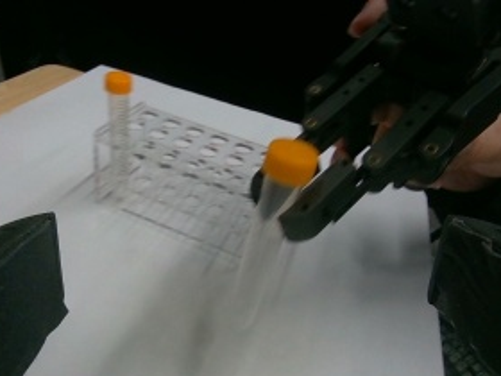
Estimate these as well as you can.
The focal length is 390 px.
For a two-finger grasp, how wide is the orange cap near (288, 165) (mm)? A rough figure will do.
21
How much distance separates the camera from the orange cap near (288, 165) (mm)? A rough figure will do.
153
